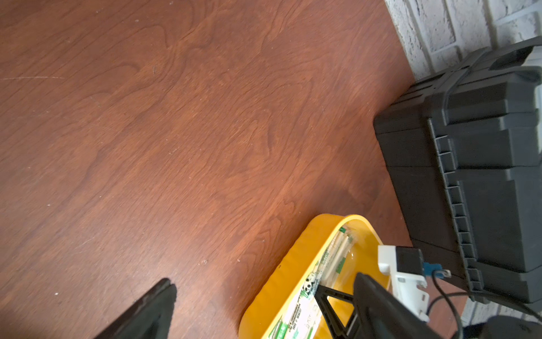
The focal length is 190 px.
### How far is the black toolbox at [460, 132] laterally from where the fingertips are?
Laterally, the black toolbox at [460, 132] lies away from the gripper tips by 265 mm right.

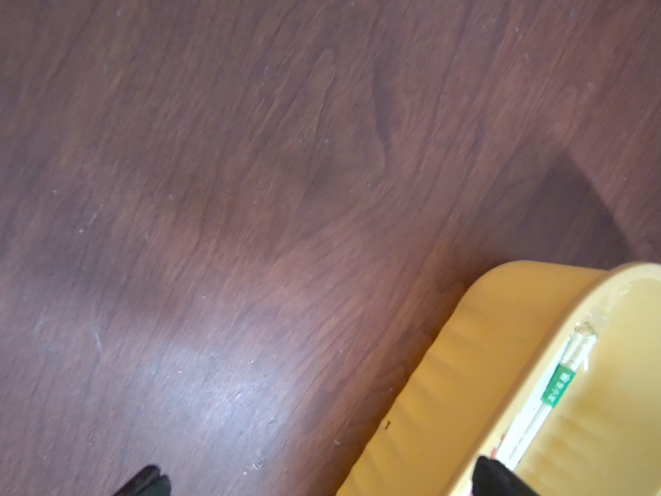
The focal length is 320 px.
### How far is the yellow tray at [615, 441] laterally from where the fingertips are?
Laterally, the yellow tray at [615, 441] lies away from the gripper tips by 210 mm right.

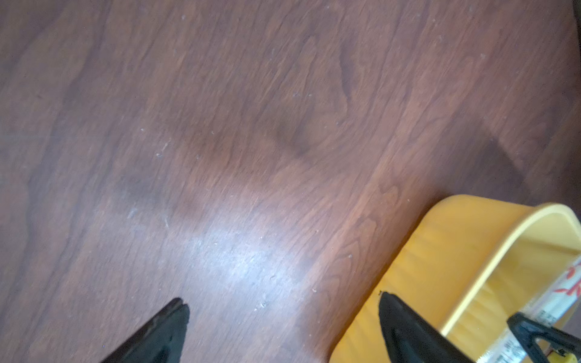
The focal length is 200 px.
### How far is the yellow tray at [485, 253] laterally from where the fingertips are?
Laterally, the yellow tray at [485, 253] lies away from the gripper tips by 128 mm right.

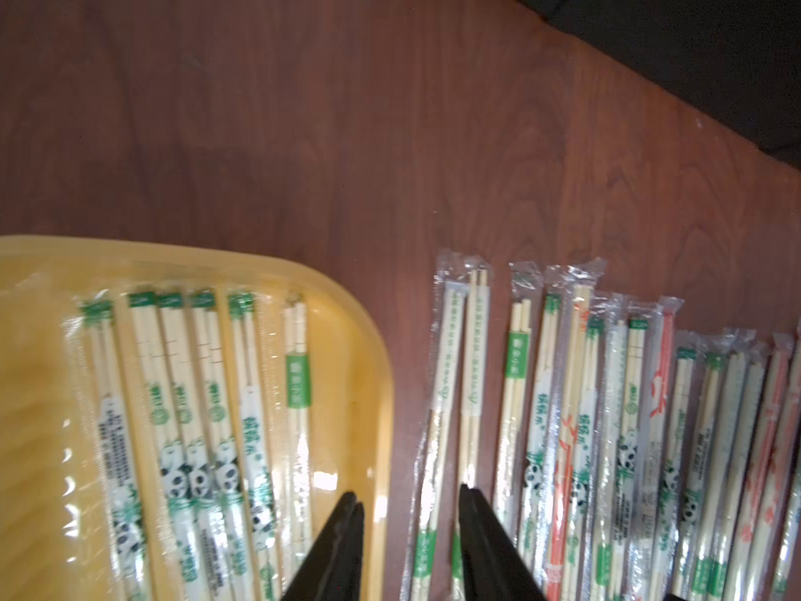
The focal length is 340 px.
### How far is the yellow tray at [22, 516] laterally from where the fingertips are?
Laterally, the yellow tray at [22, 516] lies away from the gripper tips by 179 mm left.

